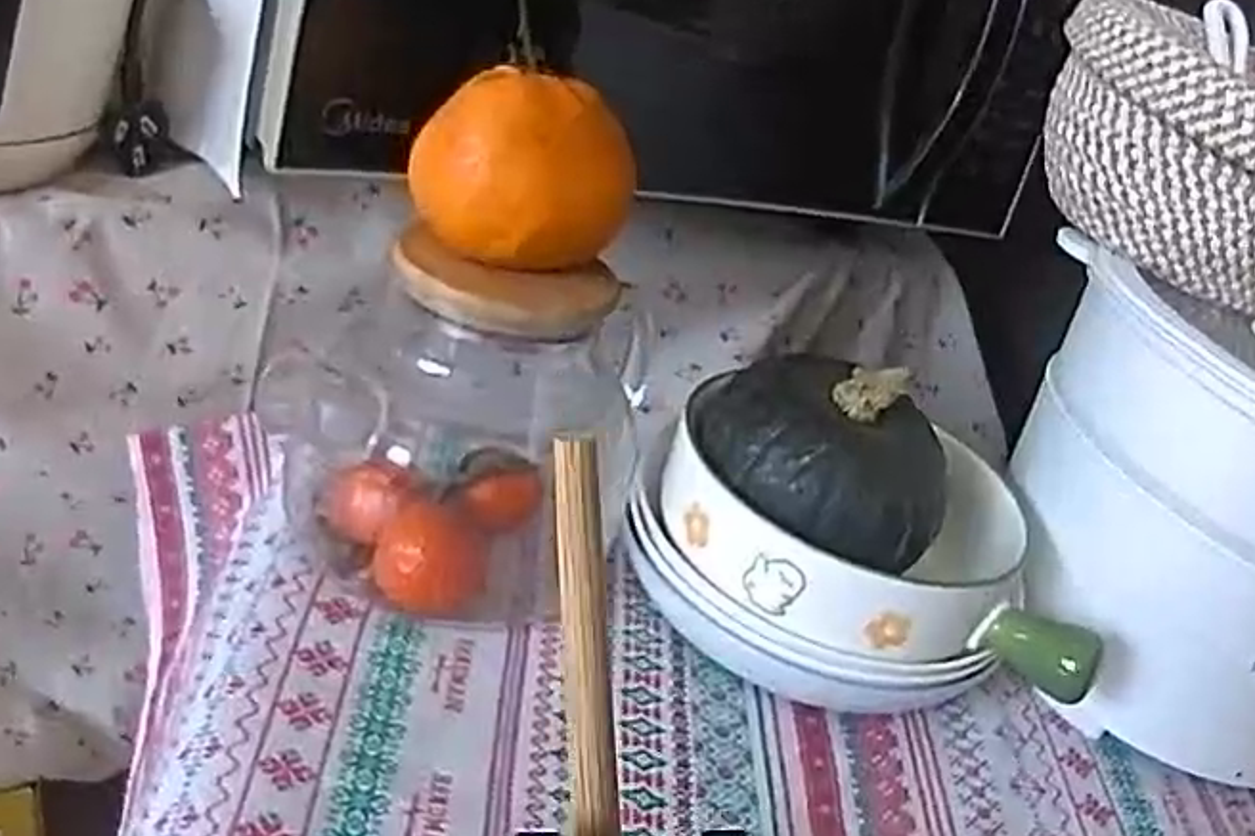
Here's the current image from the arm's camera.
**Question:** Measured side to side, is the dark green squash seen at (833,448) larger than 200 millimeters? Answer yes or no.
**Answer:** No

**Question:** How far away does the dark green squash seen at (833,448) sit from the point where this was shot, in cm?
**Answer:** 43.1 centimeters

